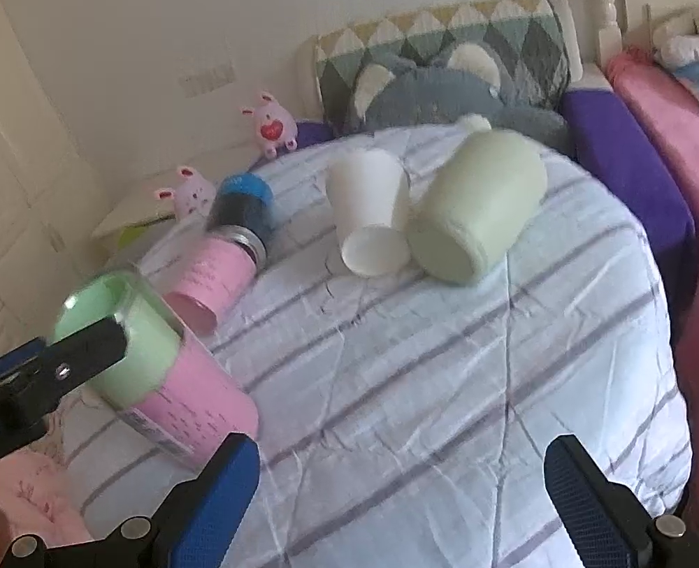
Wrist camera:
[request] is the camera less than 15 centimeters away from the white cup
(yes/no)
Write "null" for anything that's not in the picture.
[reply] No
[request] In this picture, how far from the camera is the spot at (306, 443)?
[reply] 24.2 centimeters
[request] Please compute the straight-line distance between the spot at (413, 442) and the cloth at pixel (422, 409). Write "null" for anything that's not in the picture.
[reply] 2.1 centimeters
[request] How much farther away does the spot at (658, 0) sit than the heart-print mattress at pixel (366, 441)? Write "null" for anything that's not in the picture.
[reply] null
[request] Is the spot at (391, 101) or the spot at (184, 147) the nearer one?
[reply] The spot at (391, 101)
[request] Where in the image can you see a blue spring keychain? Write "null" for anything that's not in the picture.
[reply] null
